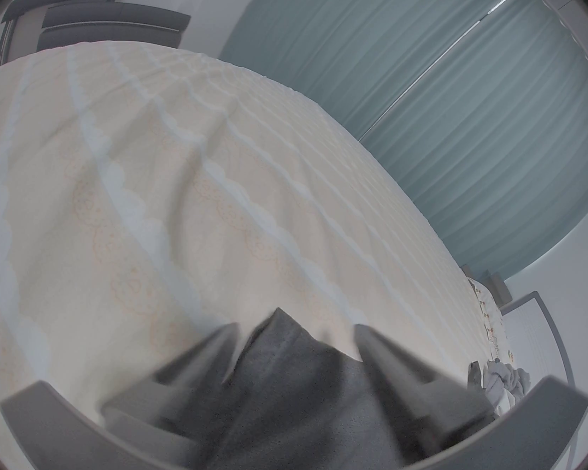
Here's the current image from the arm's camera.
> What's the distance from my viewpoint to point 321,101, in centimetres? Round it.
Roughly 117 cm from the viewpoint.
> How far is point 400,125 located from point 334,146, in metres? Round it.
Straight line: 0.98 m.
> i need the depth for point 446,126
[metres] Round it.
It's 0.88 m away.
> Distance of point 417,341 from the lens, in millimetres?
169 mm or so.
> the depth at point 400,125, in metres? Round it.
The camera is 1.02 m from point 400,125.
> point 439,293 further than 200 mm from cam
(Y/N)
Y
